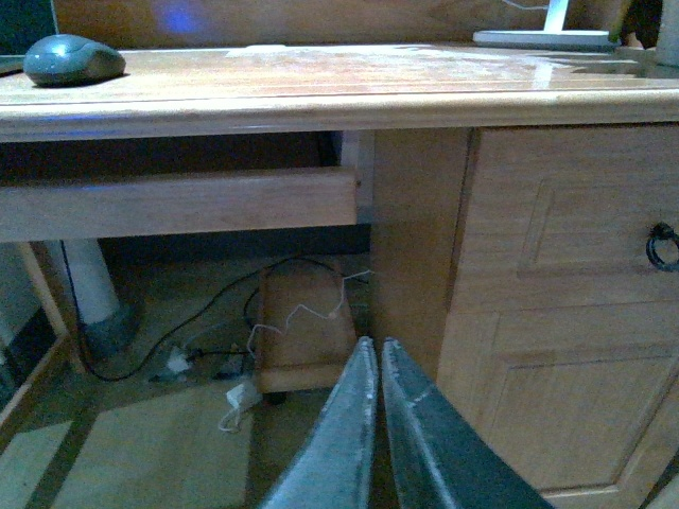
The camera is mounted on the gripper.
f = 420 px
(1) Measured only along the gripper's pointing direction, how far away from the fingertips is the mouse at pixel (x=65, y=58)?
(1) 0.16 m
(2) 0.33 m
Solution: (2) 0.33 m
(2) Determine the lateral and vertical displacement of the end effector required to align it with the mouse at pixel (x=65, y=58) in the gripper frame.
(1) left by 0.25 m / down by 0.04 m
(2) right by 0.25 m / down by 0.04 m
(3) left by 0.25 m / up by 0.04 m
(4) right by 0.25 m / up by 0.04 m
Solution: (3) left by 0.25 m / up by 0.04 m
